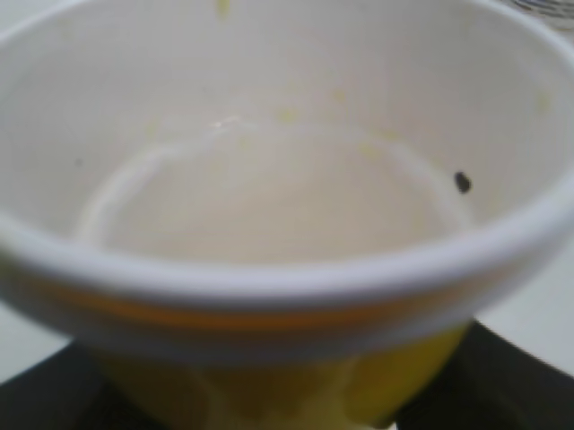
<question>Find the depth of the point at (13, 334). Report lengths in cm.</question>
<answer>around 16 centimetres</answer>
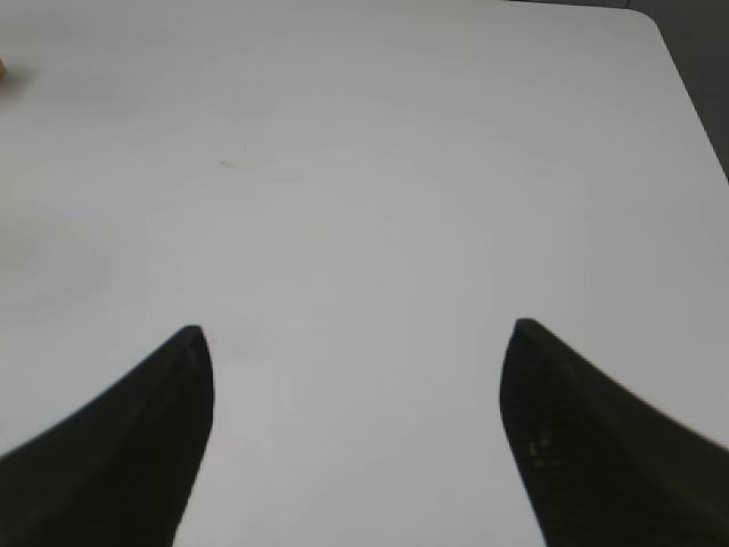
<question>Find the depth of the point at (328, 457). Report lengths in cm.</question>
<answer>around 31 centimetres</answer>
